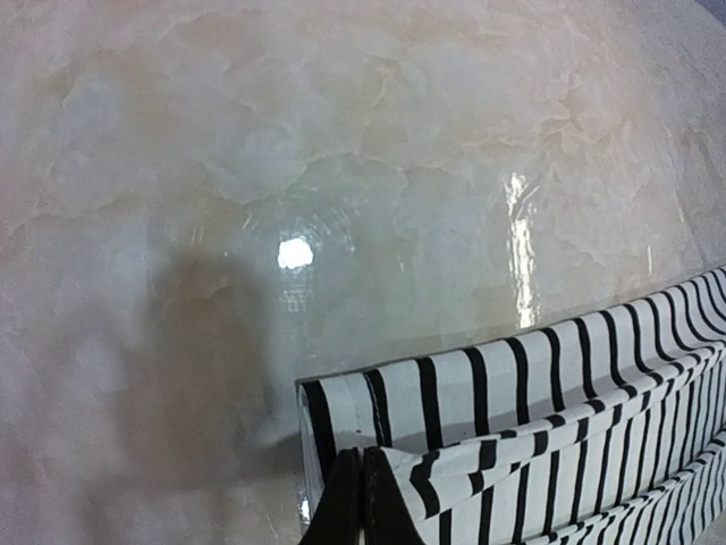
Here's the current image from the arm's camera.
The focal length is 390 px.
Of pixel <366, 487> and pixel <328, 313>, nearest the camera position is pixel <366, 487>.
